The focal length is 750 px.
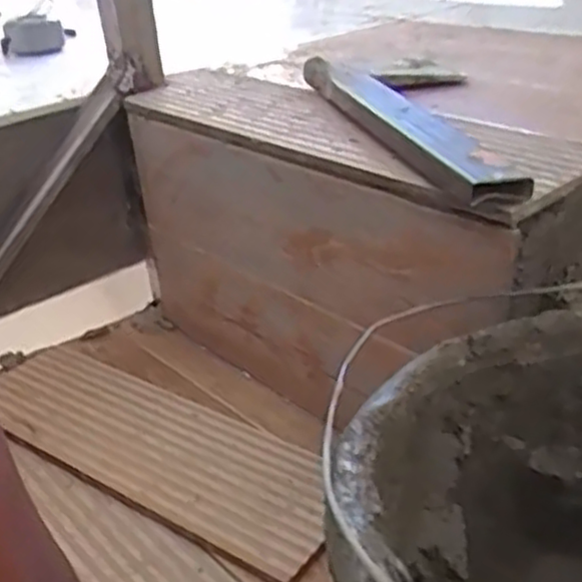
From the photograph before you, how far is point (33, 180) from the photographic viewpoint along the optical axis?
0.610 meters

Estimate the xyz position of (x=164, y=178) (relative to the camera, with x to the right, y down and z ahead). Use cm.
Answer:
(-10.0, -8.9, 59.7)

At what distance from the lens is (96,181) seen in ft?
2.224

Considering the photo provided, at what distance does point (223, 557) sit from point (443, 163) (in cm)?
25.9

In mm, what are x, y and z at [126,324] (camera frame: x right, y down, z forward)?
(-154, 31, 704)

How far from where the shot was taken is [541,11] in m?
0.862

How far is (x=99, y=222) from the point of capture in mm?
683

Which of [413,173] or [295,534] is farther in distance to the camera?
[295,534]

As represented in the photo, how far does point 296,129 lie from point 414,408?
0.247 metres

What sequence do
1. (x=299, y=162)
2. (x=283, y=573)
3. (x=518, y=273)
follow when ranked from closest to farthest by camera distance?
(x=518, y=273)
(x=283, y=573)
(x=299, y=162)

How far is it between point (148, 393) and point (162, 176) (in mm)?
171

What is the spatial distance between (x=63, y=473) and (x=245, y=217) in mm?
219

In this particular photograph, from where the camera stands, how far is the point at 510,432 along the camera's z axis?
34.5cm

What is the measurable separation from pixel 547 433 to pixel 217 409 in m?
0.286

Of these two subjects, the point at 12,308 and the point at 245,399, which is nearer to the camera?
the point at 245,399

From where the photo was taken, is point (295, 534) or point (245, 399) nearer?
point (295, 534)

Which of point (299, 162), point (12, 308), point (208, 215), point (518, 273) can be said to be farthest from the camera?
point (12, 308)

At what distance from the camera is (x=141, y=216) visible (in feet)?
2.248

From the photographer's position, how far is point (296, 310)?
1.734ft

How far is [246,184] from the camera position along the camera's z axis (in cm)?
51.3

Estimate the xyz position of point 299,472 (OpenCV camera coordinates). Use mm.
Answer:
(5, 120, 490)

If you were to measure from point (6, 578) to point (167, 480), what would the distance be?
164 mm

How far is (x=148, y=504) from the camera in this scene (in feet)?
1.574
